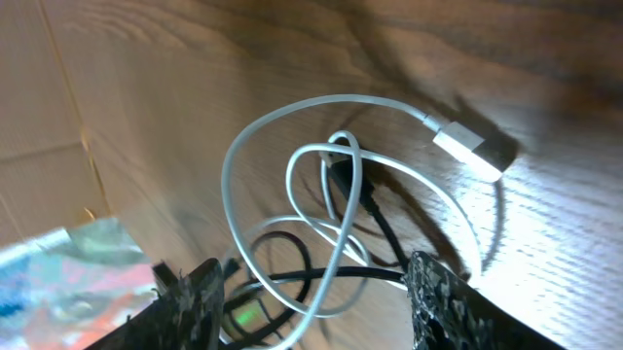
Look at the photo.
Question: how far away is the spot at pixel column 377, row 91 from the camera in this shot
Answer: Roughly 14.4 cm from the viewpoint.

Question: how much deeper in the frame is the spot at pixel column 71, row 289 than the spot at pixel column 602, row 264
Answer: By about 73.3 cm.

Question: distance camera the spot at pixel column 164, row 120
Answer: Close to 34.0 cm.

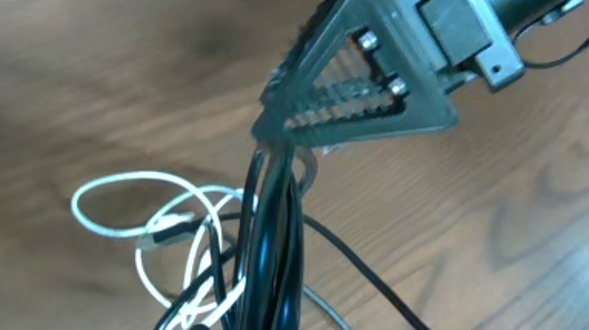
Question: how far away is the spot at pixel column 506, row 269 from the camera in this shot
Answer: Roughly 44.5 cm from the viewpoint.

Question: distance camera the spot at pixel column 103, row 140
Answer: Close to 35.7 cm.

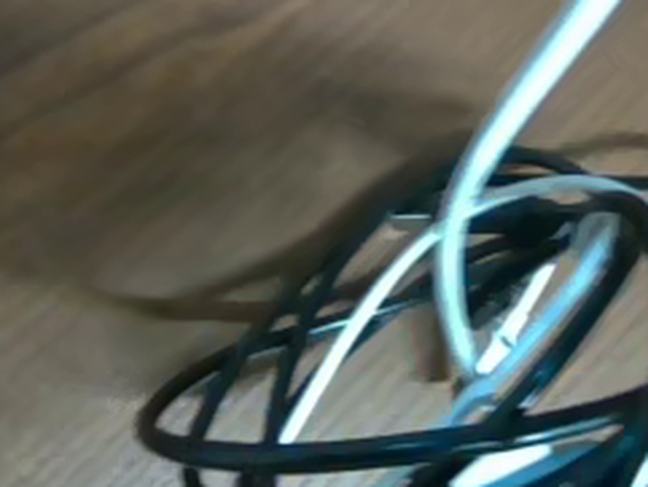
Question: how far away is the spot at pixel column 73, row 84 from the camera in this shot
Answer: Roughly 23.7 cm from the viewpoint.

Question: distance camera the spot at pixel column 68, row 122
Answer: Close to 23.5 cm.

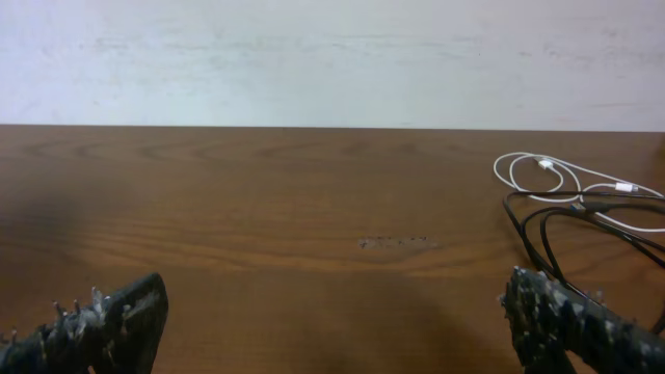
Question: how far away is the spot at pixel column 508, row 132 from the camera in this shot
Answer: Roughly 59.2 cm from the viewpoint.

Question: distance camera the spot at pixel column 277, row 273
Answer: Close to 32.1 cm.

